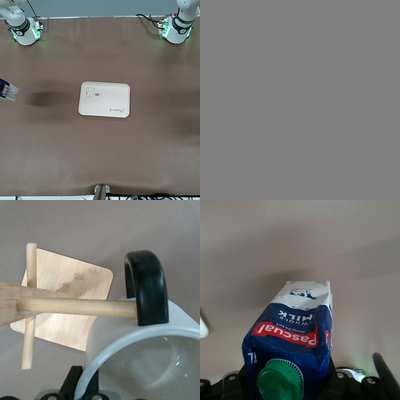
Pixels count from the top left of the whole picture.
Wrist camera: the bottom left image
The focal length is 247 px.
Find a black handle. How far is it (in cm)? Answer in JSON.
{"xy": [146, 288], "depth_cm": 11.9}
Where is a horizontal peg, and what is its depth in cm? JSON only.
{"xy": [77, 307], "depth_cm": 14.7}
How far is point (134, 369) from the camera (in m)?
0.21
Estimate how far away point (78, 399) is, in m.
0.12
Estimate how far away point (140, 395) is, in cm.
19.9
